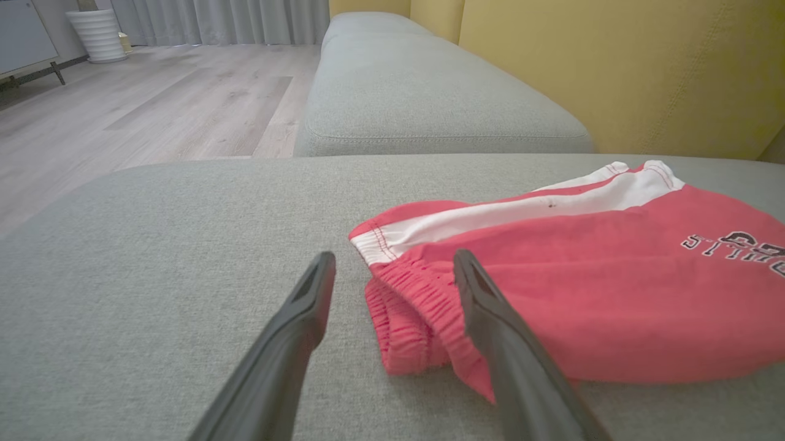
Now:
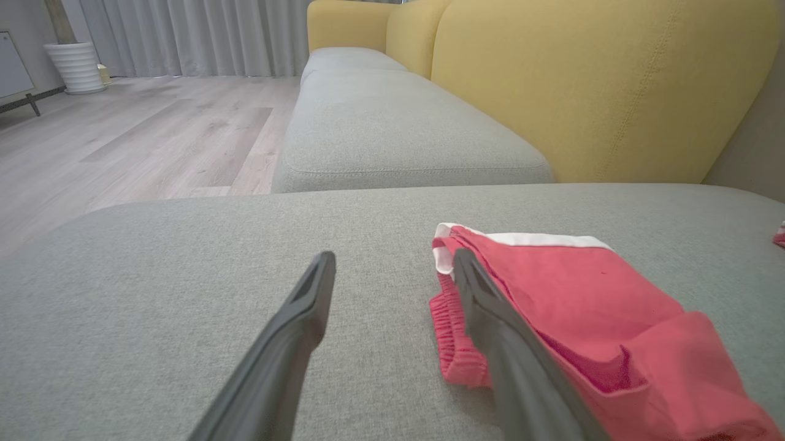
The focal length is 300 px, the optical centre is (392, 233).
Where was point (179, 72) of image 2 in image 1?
[199, 40]
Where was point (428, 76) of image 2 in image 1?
[456, 41]
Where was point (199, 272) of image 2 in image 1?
[222, 233]
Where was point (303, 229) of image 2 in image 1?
[331, 192]
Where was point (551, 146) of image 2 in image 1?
[592, 116]
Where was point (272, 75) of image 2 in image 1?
[292, 43]
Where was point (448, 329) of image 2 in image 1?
hidden
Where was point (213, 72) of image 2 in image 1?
[233, 40]
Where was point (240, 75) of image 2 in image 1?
[259, 43]
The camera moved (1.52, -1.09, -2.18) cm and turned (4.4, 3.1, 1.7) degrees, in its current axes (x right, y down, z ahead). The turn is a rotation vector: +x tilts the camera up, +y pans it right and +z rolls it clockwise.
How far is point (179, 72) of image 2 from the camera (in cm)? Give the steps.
In image 1: (199, 40)
Lens distortion: small
Corrected for the turn = (199, 40) rotated by (-4.4, -3.1, -1.7) degrees = (179, 71)
Disparity in y = 71 − 72 = -1 px, too small to triangulate
Depth by eye ≈ 301.8 cm
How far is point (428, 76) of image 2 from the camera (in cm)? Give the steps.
In image 1: (456, 41)
Lens distortion: small
Corrected for the turn = (456, 41) rotated by (-4.4, -3.1, -1.7) degrees = (432, 72)
Disparity in x = 432 − 428 = 4 px, too small to triangulate
Depth by eye ≈ 146.6 cm
